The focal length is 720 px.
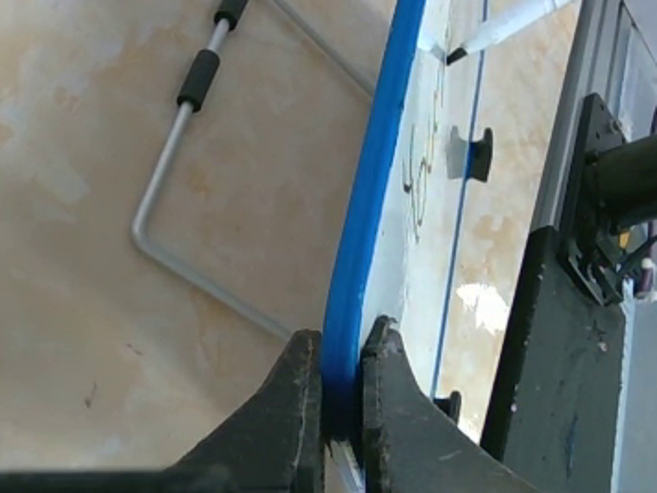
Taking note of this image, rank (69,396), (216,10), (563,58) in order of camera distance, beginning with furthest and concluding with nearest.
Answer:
(563,58)
(216,10)
(69,396)

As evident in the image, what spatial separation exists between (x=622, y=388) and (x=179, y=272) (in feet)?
1.266

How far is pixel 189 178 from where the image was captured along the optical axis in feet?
0.909

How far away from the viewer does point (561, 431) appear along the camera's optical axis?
0.433m

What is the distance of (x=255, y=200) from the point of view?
30.0 cm

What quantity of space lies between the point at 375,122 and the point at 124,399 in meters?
0.146

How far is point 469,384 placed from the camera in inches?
15.10

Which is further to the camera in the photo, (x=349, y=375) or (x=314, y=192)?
(x=314, y=192)

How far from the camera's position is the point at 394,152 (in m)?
0.130

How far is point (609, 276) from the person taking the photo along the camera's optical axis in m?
0.530

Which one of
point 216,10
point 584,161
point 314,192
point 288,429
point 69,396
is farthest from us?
point 584,161

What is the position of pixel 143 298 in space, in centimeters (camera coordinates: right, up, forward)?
(-6.4, -1.8, 24.9)

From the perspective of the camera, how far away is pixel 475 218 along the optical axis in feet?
1.418

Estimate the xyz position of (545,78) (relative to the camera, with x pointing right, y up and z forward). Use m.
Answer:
(0.172, 0.133, 0.568)

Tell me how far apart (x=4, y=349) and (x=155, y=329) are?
0.053 metres

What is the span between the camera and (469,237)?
1.379 feet

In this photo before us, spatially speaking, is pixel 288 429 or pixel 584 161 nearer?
pixel 288 429

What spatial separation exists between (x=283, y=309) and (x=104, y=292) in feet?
0.264

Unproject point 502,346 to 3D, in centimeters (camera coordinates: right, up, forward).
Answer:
(10.3, -5.9, 42.3)

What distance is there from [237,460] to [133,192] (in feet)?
0.634

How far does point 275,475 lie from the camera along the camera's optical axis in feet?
0.240

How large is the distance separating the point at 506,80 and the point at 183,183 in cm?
31.6
